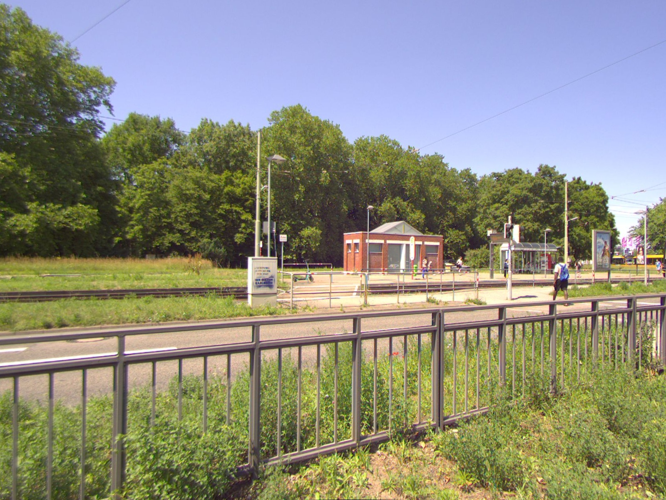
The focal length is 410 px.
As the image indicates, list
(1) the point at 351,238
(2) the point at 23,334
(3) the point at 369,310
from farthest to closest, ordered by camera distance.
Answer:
(1) the point at 351,238, (3) the point at 369,310, (2) the point at 23,334

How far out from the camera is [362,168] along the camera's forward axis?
66411 millimetres

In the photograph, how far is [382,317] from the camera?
431 inches

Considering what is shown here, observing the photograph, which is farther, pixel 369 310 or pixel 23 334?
pixel 369 310

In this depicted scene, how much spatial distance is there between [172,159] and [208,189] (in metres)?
8.70

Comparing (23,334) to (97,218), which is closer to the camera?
(23,334)

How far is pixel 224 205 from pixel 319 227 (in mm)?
11917

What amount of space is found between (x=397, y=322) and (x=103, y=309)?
6.88m

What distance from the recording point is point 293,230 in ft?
181

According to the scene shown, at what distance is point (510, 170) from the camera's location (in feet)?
212

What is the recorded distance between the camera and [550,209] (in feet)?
195

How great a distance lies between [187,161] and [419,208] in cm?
3828

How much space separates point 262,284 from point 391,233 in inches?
923

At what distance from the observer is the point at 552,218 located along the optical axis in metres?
67.6

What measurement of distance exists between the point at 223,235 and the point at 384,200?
26549 millimetres

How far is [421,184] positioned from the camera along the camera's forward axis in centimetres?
6944

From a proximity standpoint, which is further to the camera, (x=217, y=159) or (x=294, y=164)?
(x=217, y=159)

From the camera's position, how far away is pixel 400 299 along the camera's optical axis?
13955mm

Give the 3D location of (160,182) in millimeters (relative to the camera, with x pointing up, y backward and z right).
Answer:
(9038, -58722, -23993)

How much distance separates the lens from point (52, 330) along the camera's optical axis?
29.1 feet

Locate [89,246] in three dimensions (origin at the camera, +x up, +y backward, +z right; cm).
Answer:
(35, -4181, -2388)

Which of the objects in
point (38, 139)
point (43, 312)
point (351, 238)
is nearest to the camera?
point (43, 312)

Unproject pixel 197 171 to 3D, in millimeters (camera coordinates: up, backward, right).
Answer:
(9051, -50361, -16194)
